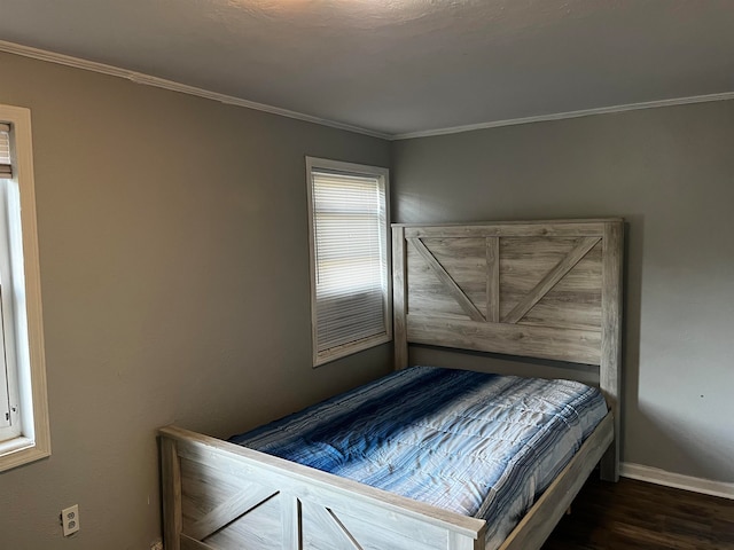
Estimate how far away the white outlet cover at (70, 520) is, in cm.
237.9
